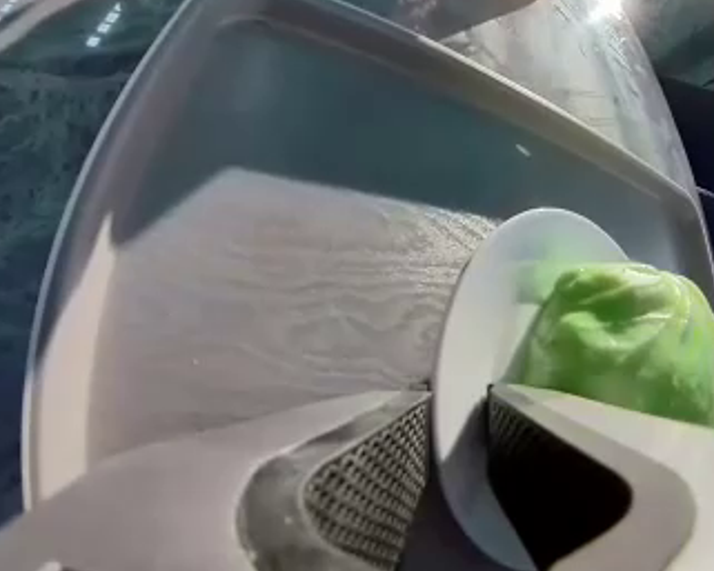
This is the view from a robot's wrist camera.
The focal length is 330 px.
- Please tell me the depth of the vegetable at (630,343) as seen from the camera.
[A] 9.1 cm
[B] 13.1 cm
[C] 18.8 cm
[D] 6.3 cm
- [A]
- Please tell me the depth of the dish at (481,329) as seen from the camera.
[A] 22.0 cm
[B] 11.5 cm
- [B]
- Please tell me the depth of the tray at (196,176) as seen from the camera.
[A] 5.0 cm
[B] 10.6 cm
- [B]
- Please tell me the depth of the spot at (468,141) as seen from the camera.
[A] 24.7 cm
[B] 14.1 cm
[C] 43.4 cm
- [B]
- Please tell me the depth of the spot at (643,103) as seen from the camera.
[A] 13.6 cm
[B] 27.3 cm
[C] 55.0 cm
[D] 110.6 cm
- [B]
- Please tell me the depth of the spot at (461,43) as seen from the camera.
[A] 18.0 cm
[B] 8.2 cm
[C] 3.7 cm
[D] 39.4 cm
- [A]
